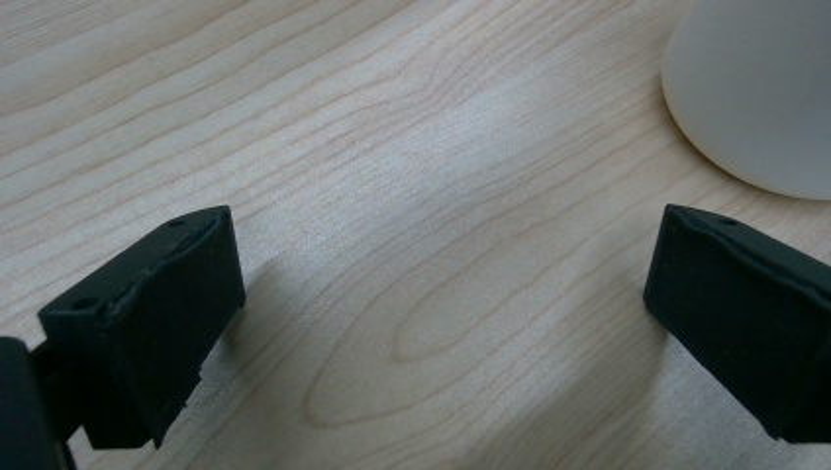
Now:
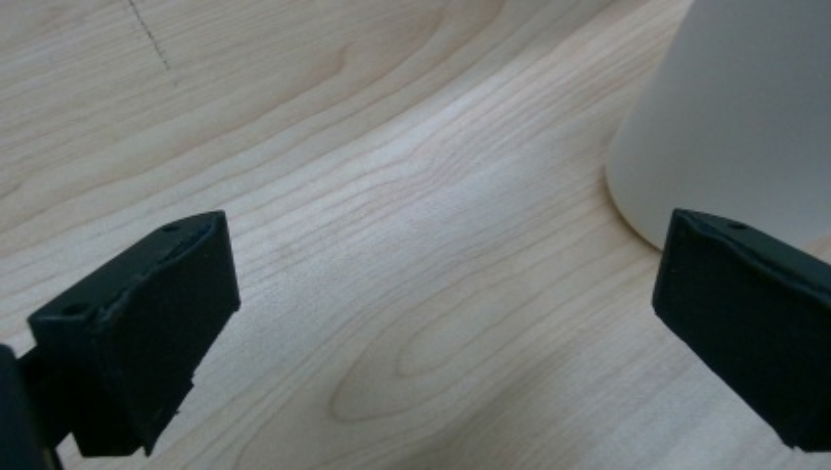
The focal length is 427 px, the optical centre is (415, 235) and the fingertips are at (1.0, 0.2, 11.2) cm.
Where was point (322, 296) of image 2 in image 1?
[289, 257]
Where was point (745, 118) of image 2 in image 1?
out of view
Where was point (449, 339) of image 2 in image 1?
[465, 308]
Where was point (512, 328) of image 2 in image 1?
[550, 288]
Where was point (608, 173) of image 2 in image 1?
[665, 84]
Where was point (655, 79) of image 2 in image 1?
out of view
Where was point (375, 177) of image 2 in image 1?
[357, 98]
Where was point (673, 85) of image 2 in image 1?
out of view
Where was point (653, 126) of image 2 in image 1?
out of view
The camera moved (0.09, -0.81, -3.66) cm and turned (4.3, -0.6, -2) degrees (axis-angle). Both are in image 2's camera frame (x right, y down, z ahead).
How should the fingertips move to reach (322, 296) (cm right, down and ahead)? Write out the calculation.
Match in image 1: (289, 257)
Lens distortion: small
Corrected for the turn = (289, 257) rotated by (-4.3, 0.6, 2) degrees = (292, 285)
Disparity in x = 292 - 322 = -30 px
Pixels from centre = 292 - 415 = -123 px
Depth = (focal length · move right - pixels from centre · move ahead) / disparity = (427 · 0.09 - (-123) · (-3.66)) / (-30) = (38.43 - 450.18) / (-30) = -411.75 / (-30) = 13.7 cm
Right of the camera = (x - centre x) · depth / focal length = (322 - 415) · 13.7 / 427 = -3.0 cm
Down from the camera = (y - centre y) · depth / focal length = (296 - 235) · 13.7 / 427 = 2.0 cm
Offset = (right, down, depth) - fingertips = (-3.0, 2.0, 13.7) - (1.0, 0.2, 11.2) = (-4.0, 1.8, 2.5) cm
Between the fingers? no
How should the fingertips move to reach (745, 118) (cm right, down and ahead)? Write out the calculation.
Match in image 1: out of view, so can't triangulate
Estimated depth ≈ 10.2 cm
Right of the camera = (x - centre x) · depth / focal length = (745 - 415) · 10.2 / 427 = 7.9 cm
Down from the camera = (y - centre y) · depth / focal length = (118 - 235) · 10.2 / 427 = -2.8 cm
Offset = (right, down, depth) - fingertips = (7.9, -2.8, 10.2) - (1.0, 0.2, 11.2) = (6.9, -3.0, -1.0) cm
Between the fingers? no
